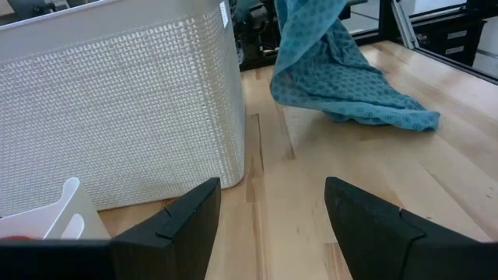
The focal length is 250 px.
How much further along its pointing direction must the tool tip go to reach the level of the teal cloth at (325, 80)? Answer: about 306 mm
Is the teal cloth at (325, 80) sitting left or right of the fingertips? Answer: right
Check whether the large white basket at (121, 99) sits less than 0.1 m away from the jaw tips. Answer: no
